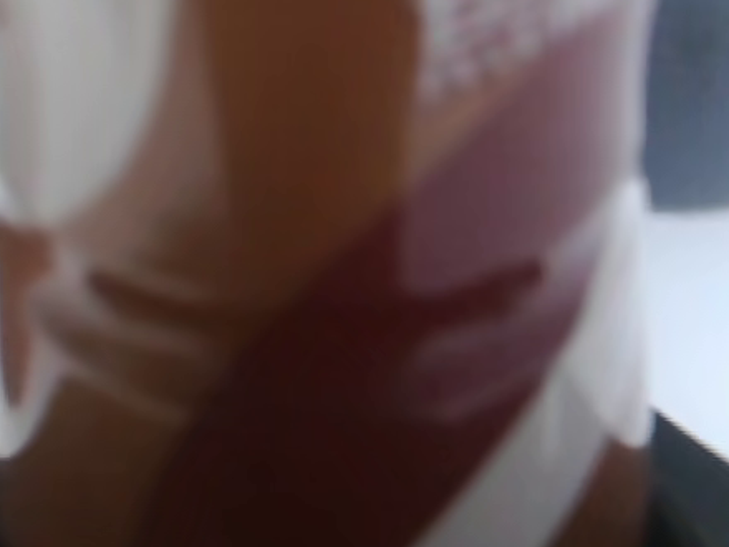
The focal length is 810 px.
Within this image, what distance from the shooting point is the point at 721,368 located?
0.16 m

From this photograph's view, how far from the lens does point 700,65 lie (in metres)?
0.16

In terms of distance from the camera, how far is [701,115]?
0.16 metres

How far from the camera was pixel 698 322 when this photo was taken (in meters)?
0.17

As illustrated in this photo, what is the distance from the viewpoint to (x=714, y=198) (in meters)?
0.18

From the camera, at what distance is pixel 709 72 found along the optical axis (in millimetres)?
157

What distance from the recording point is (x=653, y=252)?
0.18m

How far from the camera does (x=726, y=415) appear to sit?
0.15m
